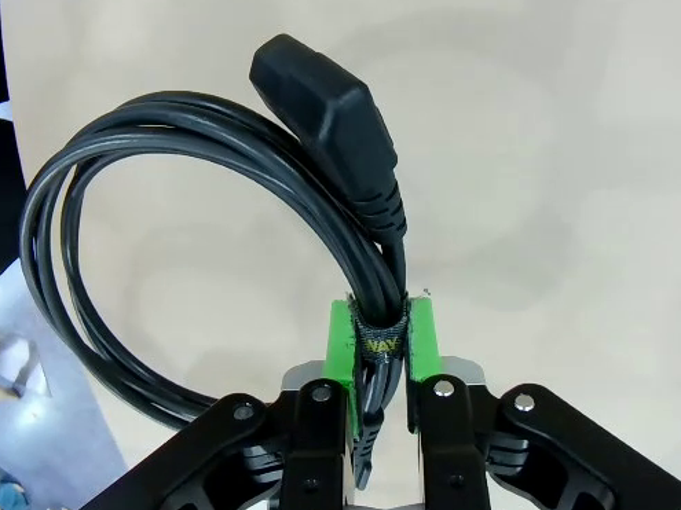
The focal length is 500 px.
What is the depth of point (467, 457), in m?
0.082
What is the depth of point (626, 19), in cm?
21.6
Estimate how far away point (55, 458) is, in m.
1.818
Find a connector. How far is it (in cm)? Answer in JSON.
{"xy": [326, 107], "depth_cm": 9.8}
